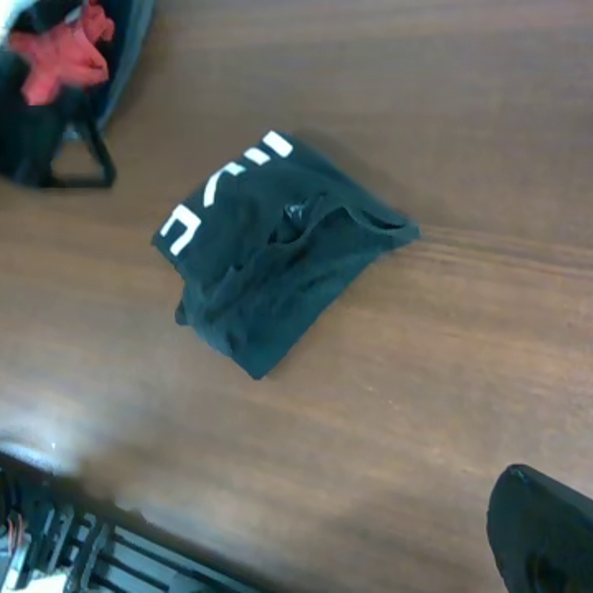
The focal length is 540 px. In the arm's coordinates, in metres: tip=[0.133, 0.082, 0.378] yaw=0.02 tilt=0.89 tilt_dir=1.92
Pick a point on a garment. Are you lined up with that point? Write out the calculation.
Garment: at (277, 231)
Spot straight below the gripper: (425, 514)
Gap right in the picture ≈ -0.104 m
Gap up in the picture ≈ 0.254 m
Picture right, in the arm's axes = (cos(yaw), sin(yaw)) = (cos(0.02), sin(0.02)) = (1.000, 0.020)
Picture up, in the arm's axes = (-sin(yaw), cos(yaw)) = (-0.020, 1.000)
Move = gap right × picture right + gap up × picture up = -0.104 × (1.000, 0.020) + 0.254 × (-0.020, 1.000) = (-0.109, 0.252) m
New position = tip + move = (0.133, 0.082) + (-0.109, 0.252) = (0.024, 0.334) m
Distance to move = √((-0.109)² + 0.252²) = 0.275 m
Lined up (within 0.02 m)? 0.275 ≥ 0.02, so no
